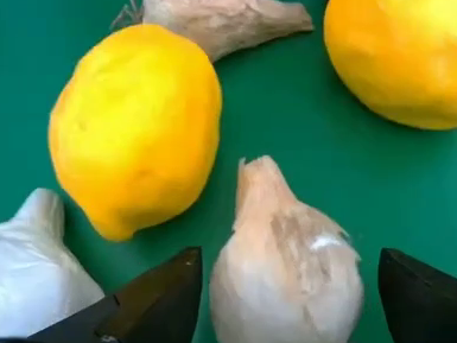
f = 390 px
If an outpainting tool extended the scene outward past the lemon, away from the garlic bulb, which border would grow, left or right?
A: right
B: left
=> B
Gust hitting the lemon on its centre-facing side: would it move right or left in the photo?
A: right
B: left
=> B
